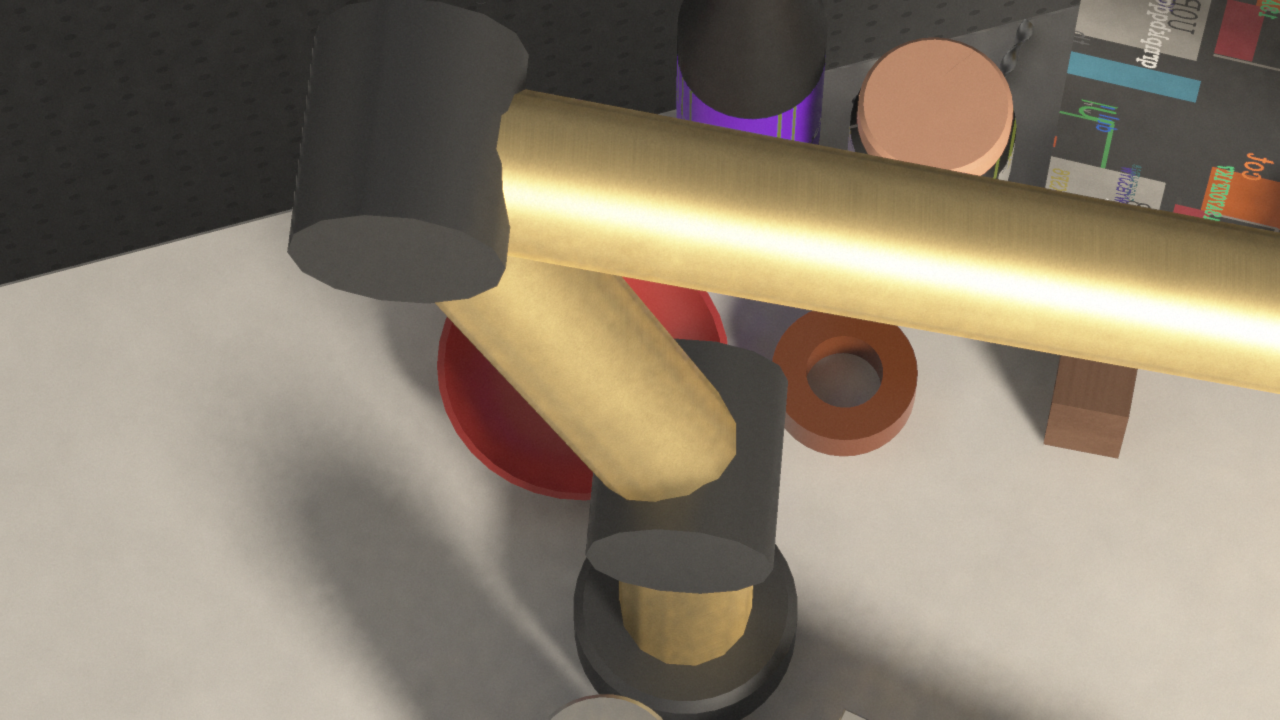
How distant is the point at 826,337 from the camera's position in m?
1.892

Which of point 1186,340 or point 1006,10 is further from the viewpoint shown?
point 1006,10

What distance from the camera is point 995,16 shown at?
264.9 cm

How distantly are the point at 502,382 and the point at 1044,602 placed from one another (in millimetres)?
243

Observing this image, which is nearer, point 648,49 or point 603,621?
point 603,621

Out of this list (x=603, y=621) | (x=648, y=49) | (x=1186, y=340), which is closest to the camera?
(x=1186, y=340)

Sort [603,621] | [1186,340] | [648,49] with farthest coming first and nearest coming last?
[648,49] → [603,621] → [1186,340]

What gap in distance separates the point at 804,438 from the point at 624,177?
46.3 centimetres

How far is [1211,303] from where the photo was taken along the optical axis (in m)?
1.494

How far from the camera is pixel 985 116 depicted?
178.9 cm

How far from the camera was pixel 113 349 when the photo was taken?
6.273 ft

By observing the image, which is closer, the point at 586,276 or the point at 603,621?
the point at 586,276

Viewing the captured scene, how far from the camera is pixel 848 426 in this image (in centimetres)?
187.7

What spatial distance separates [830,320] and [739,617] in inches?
6.16

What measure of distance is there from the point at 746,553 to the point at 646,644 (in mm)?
165

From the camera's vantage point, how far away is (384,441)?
189.6 centimetres

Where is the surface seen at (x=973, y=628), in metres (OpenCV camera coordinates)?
(0.137, 0.110, 1.864)

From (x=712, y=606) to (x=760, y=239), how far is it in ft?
1.104

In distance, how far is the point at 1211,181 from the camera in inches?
72.36

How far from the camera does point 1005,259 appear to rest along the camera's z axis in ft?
4.837

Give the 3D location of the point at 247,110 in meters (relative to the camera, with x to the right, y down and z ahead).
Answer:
(-0.215, -0.136, 2.487)

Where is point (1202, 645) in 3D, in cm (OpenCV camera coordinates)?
(23.0, 11.7, 186.1)

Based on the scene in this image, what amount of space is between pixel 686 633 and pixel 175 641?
0.731 feet
